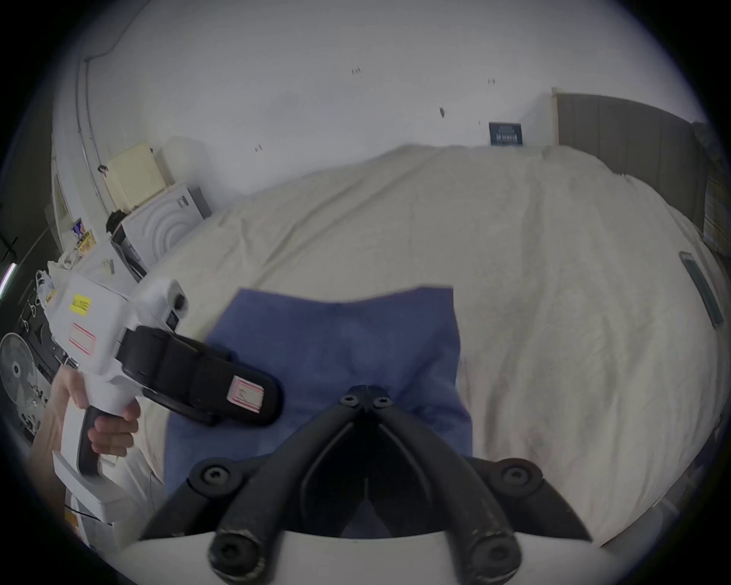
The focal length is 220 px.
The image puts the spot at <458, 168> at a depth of 44.6cm.
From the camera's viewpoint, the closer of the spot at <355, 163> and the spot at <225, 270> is the spot at <225, 270>.
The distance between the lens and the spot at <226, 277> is 33.3cm.
